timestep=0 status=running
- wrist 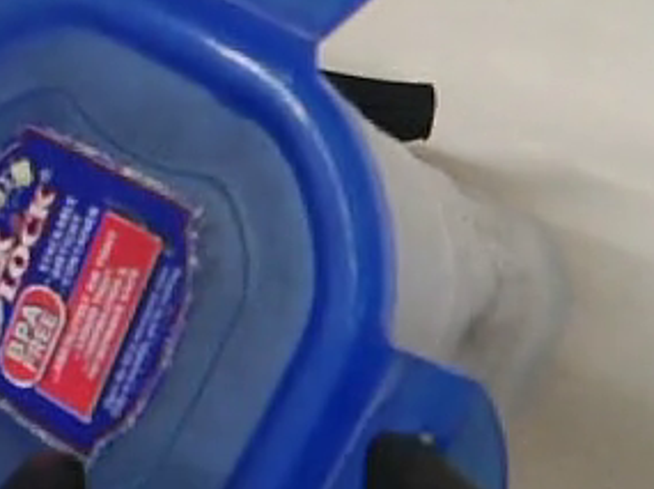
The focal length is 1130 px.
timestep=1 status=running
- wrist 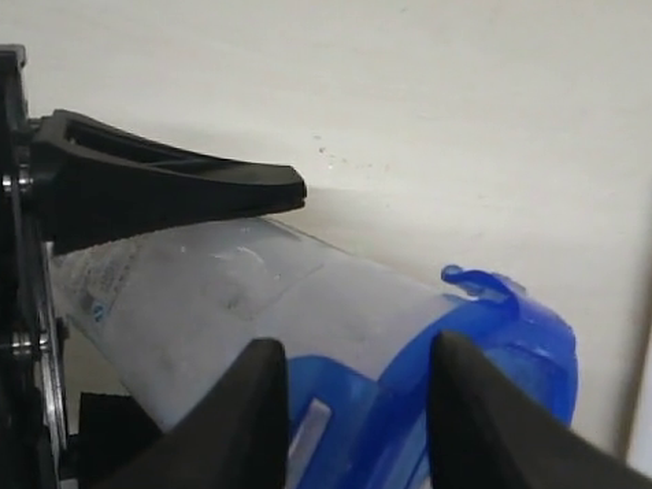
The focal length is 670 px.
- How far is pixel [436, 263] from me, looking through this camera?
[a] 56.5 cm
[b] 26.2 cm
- [b] 26.2 cm
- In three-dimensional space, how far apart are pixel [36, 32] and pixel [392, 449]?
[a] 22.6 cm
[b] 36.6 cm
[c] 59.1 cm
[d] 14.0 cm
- [a] 22.6 cm
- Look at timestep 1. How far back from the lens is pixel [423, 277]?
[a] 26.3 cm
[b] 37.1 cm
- [a] 26.3 cm
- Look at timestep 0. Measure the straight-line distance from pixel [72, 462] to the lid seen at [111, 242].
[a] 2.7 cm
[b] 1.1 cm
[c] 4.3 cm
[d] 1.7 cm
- [c] 4.3 cm
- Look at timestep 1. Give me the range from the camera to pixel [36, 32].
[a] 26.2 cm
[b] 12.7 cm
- [a] 26.2 cm
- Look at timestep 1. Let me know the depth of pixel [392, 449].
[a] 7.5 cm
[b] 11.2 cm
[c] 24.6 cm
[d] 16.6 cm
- [b] 11.2 cm
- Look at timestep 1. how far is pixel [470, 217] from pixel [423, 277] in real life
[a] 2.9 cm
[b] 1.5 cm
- [a] 2.9 cm
